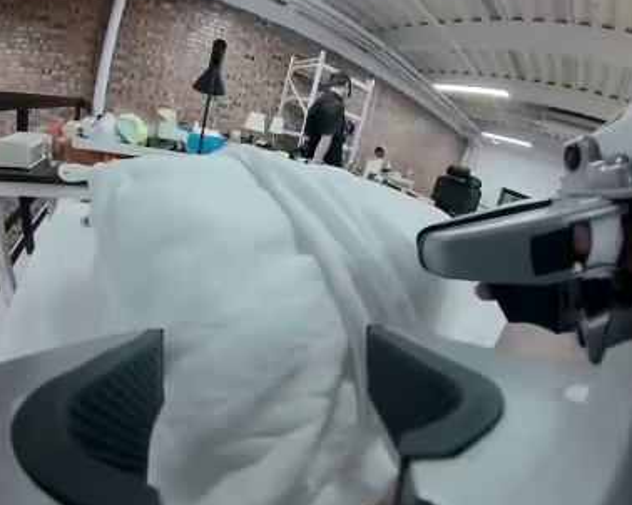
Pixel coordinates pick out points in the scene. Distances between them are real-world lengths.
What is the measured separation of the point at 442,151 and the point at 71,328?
7107 mm

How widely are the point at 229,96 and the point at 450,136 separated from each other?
5688 mm

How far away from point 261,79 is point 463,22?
8.868ft

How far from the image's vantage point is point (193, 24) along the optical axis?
1813 mm

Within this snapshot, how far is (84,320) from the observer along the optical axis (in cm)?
20.0

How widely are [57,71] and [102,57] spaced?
520 millimetres

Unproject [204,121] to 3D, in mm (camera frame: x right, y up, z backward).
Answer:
(-372, 449, -735)

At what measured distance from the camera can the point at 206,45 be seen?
2027mm

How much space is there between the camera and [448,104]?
4.506 metres

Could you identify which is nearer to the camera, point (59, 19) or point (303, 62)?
point (59, 19)

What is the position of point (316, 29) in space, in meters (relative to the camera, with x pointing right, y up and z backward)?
(0.152, 2.956, -2.645)

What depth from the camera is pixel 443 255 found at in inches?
5.22

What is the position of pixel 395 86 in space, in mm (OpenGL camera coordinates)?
(1549, 2893, -3971)

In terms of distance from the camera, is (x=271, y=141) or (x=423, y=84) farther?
(x=423, y=84)

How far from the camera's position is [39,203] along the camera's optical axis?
1097mm

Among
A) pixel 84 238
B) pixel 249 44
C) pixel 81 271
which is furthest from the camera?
pixel 249 44

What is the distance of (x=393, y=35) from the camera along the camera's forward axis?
9.741 feet

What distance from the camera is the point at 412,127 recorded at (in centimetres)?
479.9

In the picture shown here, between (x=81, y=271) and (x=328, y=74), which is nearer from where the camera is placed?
(x=81, y=271)

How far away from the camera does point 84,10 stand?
1.080 metres

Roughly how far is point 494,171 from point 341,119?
547.9cm

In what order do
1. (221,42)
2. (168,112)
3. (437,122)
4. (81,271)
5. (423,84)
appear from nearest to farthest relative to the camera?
(81,271) → (221,42) → (168,112) → (423,84) → (437,122)

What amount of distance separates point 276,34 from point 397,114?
280.2 centimetres
